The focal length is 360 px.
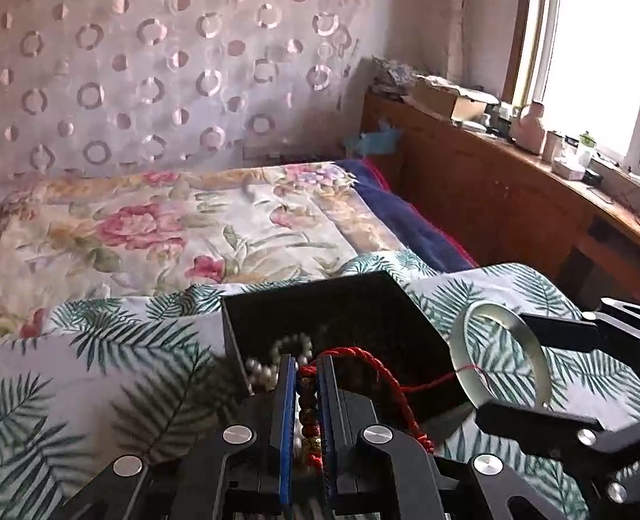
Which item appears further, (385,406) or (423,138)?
(423,138)

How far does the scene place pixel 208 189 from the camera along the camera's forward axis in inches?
44.57

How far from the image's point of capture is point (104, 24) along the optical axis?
120.1 centimetres

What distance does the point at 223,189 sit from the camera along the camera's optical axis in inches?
45.11

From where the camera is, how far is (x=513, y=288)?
373 mm

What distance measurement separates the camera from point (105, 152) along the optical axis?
1576mm

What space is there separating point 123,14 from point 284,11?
834mm

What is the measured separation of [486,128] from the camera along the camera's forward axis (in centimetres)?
151.7

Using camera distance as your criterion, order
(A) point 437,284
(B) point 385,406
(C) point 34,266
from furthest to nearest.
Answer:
(C) point 34,266, (A) point 437,284, (B) point 385,406

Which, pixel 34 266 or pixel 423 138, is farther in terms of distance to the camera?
pixel 423 138

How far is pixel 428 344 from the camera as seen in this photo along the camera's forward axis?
22.5cm

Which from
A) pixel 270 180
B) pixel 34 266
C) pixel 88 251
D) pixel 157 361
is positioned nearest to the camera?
pixel 157 361

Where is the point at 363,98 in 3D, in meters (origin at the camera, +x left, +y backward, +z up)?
(-0.278, -2.044, 1.003)

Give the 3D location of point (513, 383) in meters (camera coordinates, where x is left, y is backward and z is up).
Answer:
(-0.167, -0.259, -0.103)

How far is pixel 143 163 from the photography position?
5.607ft

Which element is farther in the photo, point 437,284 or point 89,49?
point 89,49

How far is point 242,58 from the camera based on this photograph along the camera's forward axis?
1.625 meters

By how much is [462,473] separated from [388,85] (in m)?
2.184

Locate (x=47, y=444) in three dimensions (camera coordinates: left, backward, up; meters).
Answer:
(0.178, -0.158, -0.119)

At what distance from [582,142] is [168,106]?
2.007 m

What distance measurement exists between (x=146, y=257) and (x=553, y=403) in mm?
822

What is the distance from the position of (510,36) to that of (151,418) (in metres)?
2.150

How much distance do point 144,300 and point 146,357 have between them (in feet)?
1.493
